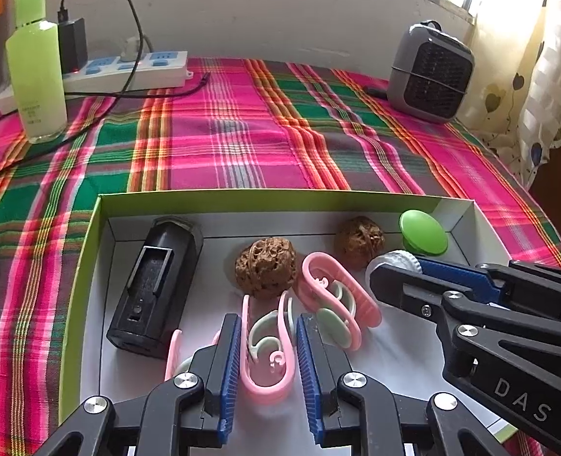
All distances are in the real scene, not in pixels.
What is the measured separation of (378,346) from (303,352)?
0.063 meters

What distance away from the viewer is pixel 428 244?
0.152 metres

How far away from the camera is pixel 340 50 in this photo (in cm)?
50.4

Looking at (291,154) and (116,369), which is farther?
(291,154)

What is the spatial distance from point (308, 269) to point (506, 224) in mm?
249

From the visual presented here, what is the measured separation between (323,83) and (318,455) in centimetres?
41.6

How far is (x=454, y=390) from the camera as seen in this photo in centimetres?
12.6

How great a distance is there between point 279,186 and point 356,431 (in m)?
0.167

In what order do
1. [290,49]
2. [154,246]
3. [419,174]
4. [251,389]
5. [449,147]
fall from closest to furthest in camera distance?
[251,389] → [154,246] → [419,174] → [449,147] → [290,49]

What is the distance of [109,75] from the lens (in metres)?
0.262

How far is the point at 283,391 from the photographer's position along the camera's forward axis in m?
0.103

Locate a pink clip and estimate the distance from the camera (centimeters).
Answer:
(274,358), 11.1 centimeters

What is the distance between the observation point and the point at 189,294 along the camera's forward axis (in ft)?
0.456

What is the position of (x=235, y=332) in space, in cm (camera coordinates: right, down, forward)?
(-1.7, 3.9, 10.5)

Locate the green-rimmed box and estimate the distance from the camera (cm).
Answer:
[81, 276], 10.0 cm

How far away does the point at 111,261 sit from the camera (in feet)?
0.456

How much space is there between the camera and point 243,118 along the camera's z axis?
0.270 metres

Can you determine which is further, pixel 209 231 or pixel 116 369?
pixel 209 231

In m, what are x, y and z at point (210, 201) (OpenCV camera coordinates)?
(-0.035, -0.013, 0.145)
